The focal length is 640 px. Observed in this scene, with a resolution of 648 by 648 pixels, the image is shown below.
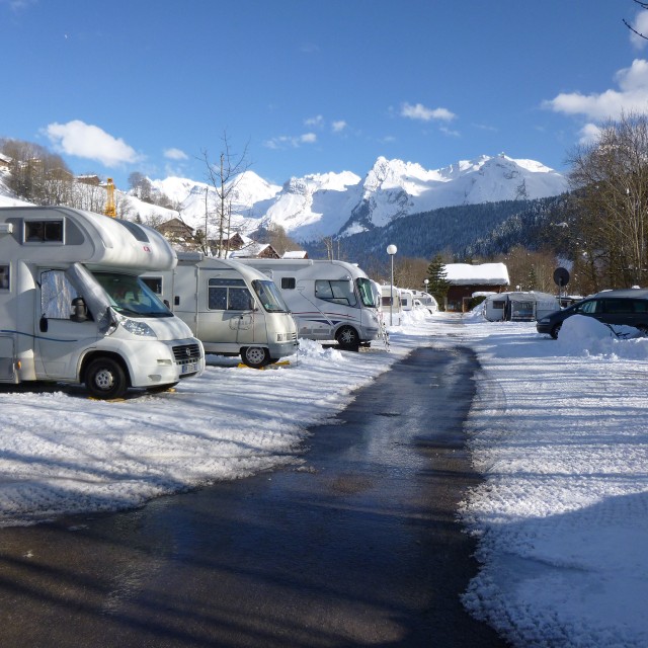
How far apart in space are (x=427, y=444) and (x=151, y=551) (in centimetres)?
398

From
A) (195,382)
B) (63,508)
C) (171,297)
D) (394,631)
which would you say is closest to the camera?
(394,631)

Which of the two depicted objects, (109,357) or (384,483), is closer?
(384,483)

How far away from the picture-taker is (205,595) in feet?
11.5

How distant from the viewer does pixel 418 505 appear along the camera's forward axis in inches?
203

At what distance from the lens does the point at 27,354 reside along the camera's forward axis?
32.6 feet

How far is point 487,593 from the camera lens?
11.6 ft

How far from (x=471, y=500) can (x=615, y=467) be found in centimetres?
171

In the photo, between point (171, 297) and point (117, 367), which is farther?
point (171, 297)

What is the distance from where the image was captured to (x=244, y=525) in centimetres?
464

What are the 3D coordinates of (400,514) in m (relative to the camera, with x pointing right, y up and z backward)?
(0.59, -1.48, -4.93)

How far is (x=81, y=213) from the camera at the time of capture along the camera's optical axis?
394 inches

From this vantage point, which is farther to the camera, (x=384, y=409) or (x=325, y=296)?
(x=325, y=296)

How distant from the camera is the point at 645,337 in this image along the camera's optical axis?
63.4 feet

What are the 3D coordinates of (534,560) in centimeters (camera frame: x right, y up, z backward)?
(131, -147, -396)

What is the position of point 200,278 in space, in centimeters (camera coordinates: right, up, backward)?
(-289, 106, -1494)

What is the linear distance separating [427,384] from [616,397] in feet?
12.6

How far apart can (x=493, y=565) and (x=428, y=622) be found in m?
0.83

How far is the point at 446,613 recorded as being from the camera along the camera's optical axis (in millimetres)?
3359

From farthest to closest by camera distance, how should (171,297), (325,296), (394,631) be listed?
(325,296) → (171,297) → (394,631)

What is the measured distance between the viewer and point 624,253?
36.4 metres

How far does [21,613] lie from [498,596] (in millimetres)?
2537

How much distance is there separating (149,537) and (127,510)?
61cm
